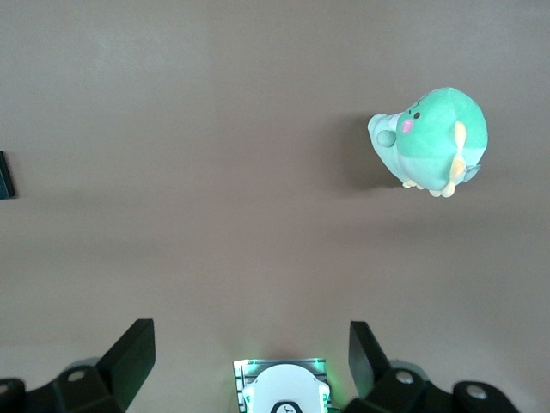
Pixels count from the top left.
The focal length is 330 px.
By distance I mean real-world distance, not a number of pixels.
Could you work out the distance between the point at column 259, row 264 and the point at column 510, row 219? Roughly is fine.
About 47 cm
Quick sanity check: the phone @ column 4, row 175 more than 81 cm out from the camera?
No
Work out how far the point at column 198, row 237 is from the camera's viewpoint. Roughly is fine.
About 62 cm
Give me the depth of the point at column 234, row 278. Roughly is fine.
About 65 cm
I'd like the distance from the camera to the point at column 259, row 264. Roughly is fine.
About 64 cm
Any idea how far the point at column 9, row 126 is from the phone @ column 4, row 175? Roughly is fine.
About 9 cm
